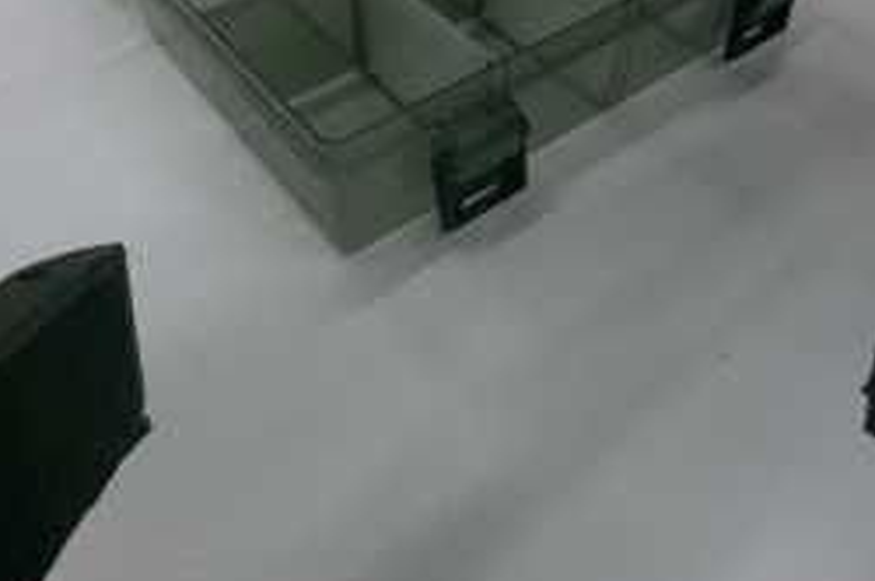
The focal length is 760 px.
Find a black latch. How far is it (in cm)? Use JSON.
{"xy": [484, 152], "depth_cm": 18.6}
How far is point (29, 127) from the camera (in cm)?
23.0
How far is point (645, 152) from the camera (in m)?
0.23
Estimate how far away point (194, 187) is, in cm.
21.3
